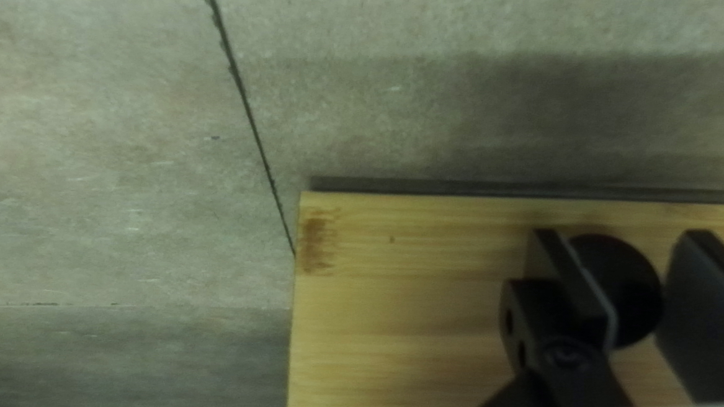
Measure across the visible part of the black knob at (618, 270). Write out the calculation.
Physical size: about 2.7 cm
Edge pixels: (603, 234), (646, 335)
Size in the image = sqrt((646 - 603)^2 + (335 - 234)^2) = 110 px
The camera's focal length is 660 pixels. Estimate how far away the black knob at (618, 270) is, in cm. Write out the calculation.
Distance = focal length * physical size / size in the image = 660 * 2.7 / 110 = 16.2 cm
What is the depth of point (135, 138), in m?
0.189
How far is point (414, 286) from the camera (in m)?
0.187
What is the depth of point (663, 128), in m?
0.181
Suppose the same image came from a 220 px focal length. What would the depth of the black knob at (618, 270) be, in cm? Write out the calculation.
Distance = focal length * physical size / size in the image = 220 * 2.7 / 110 = 5.4 cm
